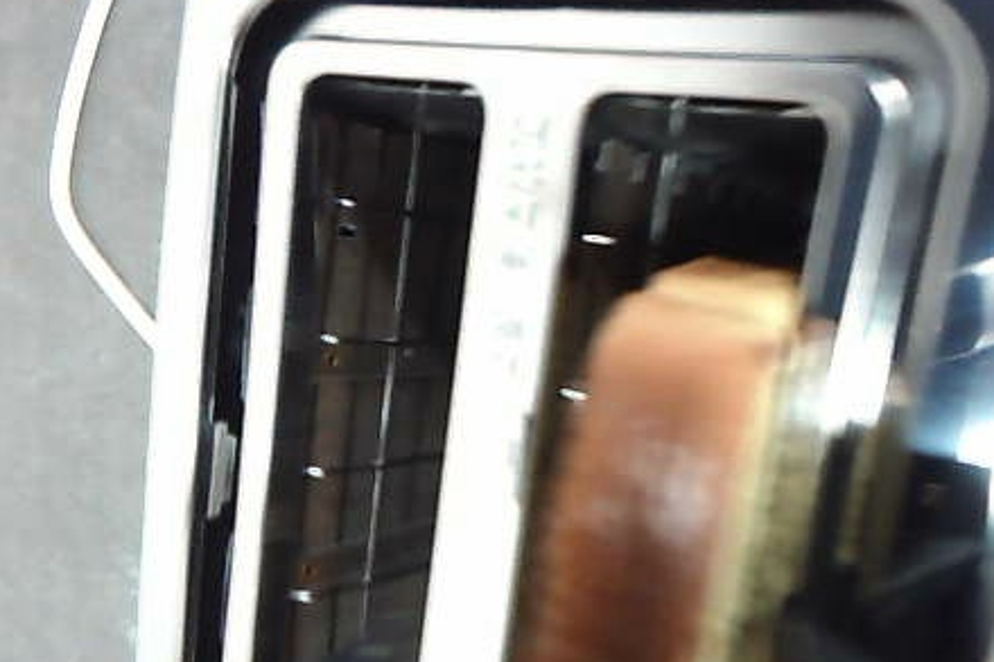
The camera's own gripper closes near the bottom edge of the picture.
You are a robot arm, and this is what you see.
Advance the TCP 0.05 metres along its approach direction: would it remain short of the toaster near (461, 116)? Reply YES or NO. YES
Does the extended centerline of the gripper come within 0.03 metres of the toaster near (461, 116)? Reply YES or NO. NO
